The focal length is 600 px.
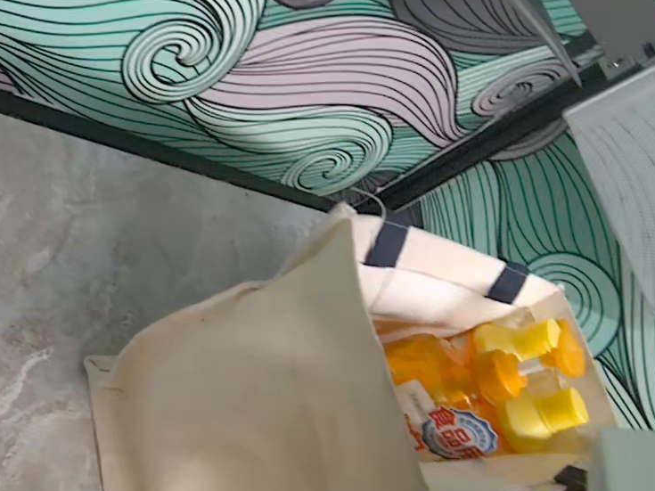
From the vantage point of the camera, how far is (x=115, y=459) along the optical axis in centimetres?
40.5

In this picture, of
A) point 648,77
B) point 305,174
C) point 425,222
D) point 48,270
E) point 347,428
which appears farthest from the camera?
point 425,222

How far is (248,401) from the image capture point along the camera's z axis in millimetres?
337

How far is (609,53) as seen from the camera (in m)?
0.51

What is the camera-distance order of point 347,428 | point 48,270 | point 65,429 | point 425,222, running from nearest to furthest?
point 347,428 < point 65,429 < point 48,270 < point 425,222

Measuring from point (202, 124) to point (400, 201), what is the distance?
1.333 ft

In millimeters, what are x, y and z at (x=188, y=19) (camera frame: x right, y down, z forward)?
(-127, -188, 537)

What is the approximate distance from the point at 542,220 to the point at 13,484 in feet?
2.44

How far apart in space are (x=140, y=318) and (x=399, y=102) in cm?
44.1

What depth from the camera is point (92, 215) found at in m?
0.50

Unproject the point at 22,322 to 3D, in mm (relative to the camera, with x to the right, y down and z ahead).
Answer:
(-224, 52, 401)

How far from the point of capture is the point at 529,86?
0.87m

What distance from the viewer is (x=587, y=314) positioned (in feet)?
2.80

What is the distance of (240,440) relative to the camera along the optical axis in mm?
342

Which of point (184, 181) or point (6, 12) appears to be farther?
point (184, 181)

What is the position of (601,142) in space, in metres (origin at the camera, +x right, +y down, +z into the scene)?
(0.294, -0.105, 0.795)

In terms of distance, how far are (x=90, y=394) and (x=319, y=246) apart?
22.7 centimetres

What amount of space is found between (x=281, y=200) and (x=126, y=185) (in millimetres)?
268

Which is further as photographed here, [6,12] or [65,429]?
[6,12]

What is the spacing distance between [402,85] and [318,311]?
0.51 meters

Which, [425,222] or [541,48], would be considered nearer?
[541,48]

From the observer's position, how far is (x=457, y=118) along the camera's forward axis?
88.5 centimetres

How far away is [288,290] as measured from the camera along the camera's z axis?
32.3cm
